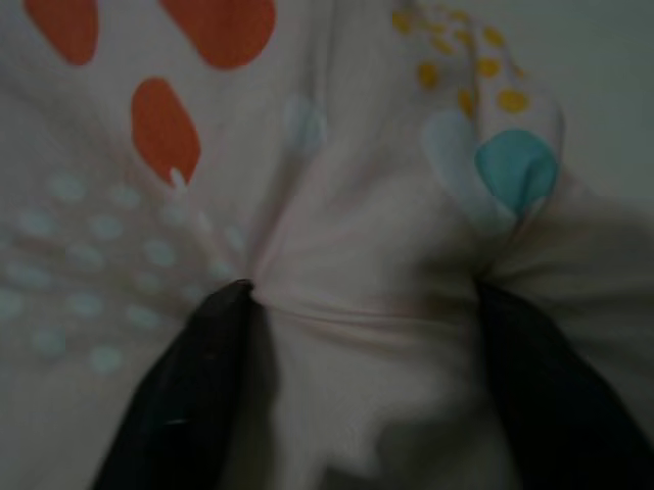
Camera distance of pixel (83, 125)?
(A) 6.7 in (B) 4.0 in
B

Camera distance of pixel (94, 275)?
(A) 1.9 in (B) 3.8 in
B

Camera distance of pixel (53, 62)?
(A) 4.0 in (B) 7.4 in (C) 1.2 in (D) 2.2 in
A

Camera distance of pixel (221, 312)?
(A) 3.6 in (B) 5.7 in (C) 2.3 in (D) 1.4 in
A

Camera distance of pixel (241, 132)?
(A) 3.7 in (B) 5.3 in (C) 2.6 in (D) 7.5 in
A

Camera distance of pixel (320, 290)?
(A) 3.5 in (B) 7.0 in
A

